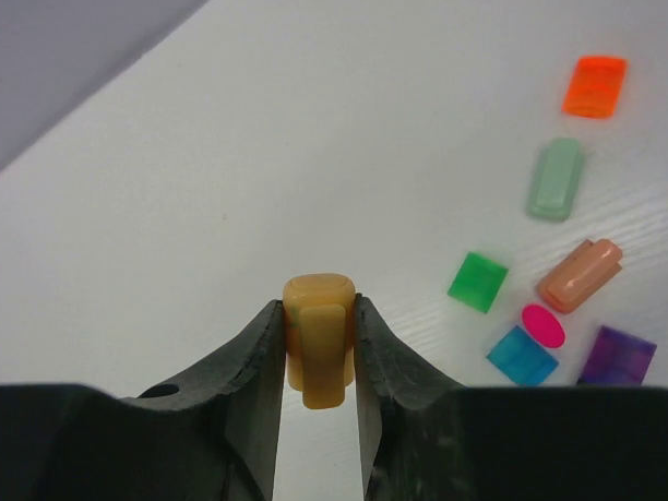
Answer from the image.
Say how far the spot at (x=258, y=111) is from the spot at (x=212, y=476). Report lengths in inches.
13 inches

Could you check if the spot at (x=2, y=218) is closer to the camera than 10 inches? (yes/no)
No

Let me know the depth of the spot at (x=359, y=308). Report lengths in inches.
5 inches

